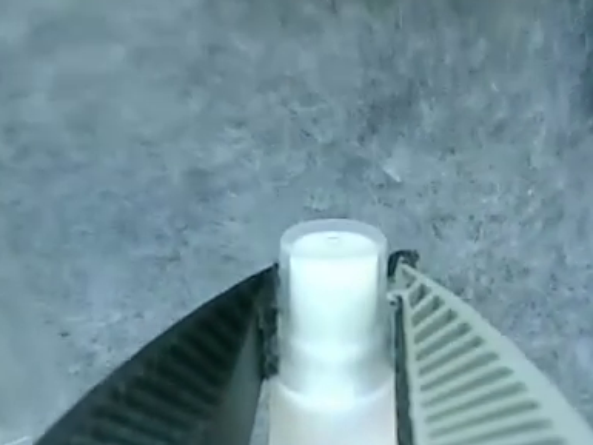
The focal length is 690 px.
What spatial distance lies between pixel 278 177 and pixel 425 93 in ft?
0.145

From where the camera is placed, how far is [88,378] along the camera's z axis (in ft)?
0.646

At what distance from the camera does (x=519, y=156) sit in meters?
0.177

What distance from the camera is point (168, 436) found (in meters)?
0.093

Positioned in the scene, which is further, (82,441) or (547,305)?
(547,305)

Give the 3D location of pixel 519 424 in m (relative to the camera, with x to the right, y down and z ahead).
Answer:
(0.029, 0.026, 0.090)

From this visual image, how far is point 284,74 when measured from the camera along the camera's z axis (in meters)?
0.179

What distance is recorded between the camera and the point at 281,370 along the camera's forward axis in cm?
12.9

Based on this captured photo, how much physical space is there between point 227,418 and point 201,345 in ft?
0.046

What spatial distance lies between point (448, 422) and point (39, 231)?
136mm

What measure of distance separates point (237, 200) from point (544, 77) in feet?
0.278

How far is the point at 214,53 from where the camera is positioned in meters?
0.180

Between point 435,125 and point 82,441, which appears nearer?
point 82,441

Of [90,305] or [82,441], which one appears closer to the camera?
[82,441]

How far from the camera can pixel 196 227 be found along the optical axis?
188 millimetres

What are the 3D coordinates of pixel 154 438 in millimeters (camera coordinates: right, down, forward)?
(-18, 28, 92)

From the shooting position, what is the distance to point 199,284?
19.0cm

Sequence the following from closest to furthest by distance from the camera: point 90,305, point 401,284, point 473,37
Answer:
point 401,284 < point 473,37 < point 90,305

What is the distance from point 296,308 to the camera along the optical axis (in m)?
0.125

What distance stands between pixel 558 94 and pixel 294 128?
6.7 centimetres

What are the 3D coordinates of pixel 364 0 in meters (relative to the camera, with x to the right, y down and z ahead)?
(0.017, -0.056, 0.174)

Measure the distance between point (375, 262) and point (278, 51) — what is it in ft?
0.254

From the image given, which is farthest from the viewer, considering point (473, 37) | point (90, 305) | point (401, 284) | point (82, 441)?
point (90, 305)
